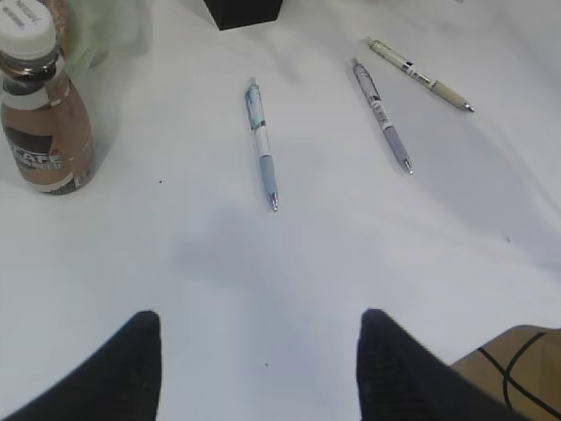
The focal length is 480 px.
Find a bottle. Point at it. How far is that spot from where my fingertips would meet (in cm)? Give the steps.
Where the fingertips would meet: pixel (261, 343), depth: about 12.0 cm
Bottle: pixel (44, 117), depth: about 31.0 cm
Forward = object depth - fingertip depth = 31.0 - 12.0 = 19.0 cm
Right of the fingertips: about -13.6 cm
Down from the fingertips: about -9.6 cm
Distance = sqrt(forward^2 + right^2 + down^2) = sqrt(19.0^2 + (-13.6)^2 + (-9.6)^2) = 25.3 cm
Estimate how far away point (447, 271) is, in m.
0.46
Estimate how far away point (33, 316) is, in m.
0.35
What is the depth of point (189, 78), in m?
0.48
